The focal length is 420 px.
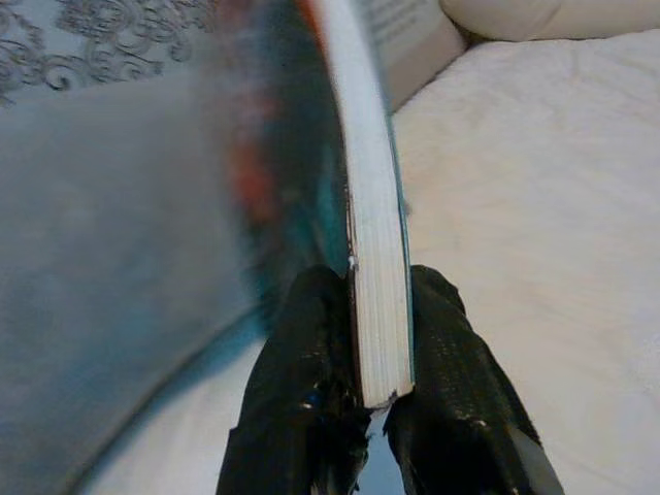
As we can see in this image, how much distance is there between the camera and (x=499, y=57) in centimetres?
81.6

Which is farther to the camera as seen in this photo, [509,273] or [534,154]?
[534,154]

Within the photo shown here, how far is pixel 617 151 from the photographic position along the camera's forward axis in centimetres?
44.5

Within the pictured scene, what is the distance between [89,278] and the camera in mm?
276

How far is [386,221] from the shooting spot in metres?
0.07

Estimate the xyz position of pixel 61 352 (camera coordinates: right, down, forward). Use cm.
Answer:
(-17.3, 6.8, 26.9)

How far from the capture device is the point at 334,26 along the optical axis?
0.270 feet

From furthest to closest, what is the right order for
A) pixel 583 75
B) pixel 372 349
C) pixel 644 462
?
1. pixel 583 75
2. pixel 644 462
3. pixel 372 349

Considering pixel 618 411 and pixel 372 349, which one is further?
pixel 618 411

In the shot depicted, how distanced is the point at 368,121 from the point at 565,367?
9.58 inches

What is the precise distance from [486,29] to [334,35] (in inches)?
38.58

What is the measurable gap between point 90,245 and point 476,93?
0.62 meters

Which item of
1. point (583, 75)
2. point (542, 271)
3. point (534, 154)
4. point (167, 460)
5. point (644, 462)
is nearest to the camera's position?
point (644, 462)

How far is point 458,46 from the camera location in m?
0.92

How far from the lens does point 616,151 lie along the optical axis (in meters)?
0.45

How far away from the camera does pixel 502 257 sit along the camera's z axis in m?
0.34

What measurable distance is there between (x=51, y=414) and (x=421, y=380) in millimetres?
297

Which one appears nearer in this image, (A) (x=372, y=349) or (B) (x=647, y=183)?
(A) (x=372, y=349)

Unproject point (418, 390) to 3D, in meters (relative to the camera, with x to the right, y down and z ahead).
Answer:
(0.014, 0.022, 0.063)

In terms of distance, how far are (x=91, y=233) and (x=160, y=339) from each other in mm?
91

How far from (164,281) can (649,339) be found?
32.2 cm

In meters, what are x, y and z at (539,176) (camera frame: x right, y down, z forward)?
(0.222, -0.073, 0.435)

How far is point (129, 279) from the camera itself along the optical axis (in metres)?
0.29
